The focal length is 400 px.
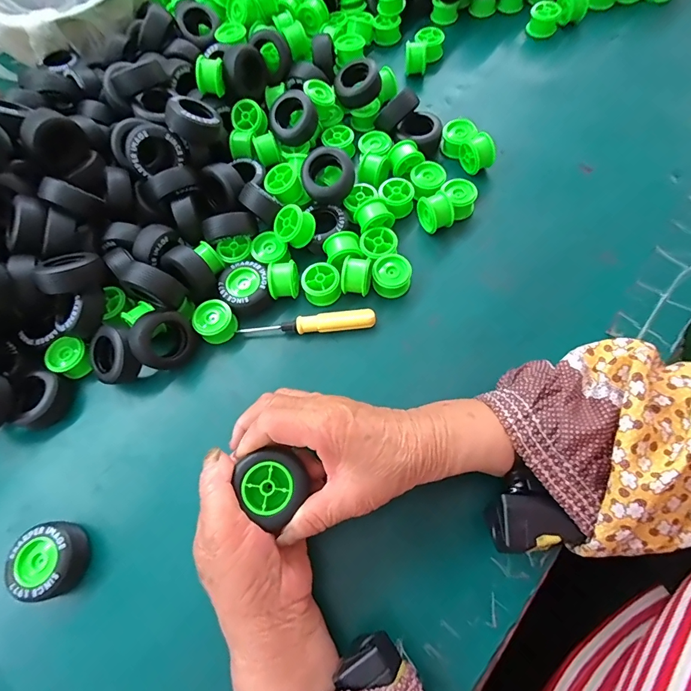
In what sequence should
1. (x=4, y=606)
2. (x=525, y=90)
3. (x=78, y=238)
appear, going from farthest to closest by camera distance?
1. (x=525, y=90)
2. (x=78, y=238)
3. (x=4, y=606)

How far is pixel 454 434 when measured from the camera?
0.805ft

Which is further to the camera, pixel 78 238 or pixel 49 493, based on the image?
pixel 78 238

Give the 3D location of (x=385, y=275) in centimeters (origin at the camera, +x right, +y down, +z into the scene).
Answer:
(3.5, -6.1, 35.0)

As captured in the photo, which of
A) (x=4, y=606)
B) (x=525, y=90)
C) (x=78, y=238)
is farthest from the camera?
(x=525, y=90)

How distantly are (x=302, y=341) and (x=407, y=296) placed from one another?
0.340 ft

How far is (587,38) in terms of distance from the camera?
476 mm

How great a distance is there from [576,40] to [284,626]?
0.659m

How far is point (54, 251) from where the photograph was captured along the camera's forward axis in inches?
13.59

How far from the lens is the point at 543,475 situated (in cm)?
24.0

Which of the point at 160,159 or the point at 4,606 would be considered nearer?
the point at 4,606

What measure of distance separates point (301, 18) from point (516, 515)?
1.882 ft

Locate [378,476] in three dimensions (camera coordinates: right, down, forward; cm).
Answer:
(1.9, 7.7, 23.3)

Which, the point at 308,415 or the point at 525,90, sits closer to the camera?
the point at 308,415

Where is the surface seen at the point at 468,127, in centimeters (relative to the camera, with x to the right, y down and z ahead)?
(12.6, -22.3, 40.9)

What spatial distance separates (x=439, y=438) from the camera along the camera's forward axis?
9.67 inches

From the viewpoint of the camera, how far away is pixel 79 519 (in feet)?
1.004

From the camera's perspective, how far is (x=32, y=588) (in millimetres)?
271

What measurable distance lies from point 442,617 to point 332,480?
0.123 m

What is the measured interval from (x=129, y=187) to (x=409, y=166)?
0.268 metres

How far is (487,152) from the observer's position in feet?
1.281

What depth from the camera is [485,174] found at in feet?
1.352

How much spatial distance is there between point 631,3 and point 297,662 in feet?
2.537
